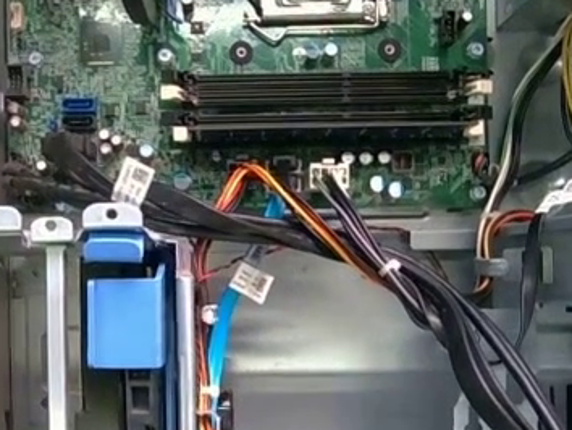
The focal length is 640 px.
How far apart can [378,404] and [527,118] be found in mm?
167

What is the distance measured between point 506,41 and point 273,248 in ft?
0.56

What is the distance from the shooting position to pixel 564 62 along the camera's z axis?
32.9cm

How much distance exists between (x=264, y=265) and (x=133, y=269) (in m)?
0.16

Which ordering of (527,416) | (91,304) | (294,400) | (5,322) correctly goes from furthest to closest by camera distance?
1. (294,400)
2. (5,322)
3. (527,416)
4. (91,304)

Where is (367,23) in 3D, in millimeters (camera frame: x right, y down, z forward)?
(40, -95, 338)

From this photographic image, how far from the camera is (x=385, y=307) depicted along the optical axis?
347 millimetres

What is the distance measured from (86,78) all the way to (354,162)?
14.2cm

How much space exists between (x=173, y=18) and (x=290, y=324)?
16.7 cm

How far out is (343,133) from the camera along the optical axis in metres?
0.31

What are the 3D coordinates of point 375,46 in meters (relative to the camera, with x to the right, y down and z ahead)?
(0.044, -0.085, 0.340)

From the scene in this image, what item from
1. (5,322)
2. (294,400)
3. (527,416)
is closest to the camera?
(527,416)

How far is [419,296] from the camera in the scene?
0.27 meters

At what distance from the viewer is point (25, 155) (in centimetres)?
31.6

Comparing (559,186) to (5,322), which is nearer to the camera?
(5,322)

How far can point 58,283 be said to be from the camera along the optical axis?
0.18m

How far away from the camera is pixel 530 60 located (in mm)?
357

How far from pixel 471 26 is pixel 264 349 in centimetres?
19.6

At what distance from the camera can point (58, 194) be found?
10.42 inches

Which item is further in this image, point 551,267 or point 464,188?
point 464,188

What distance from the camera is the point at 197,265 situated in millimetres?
266

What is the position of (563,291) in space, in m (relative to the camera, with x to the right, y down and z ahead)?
(0.110, 0.031, 0.269)

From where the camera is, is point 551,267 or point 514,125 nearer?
point 551,267
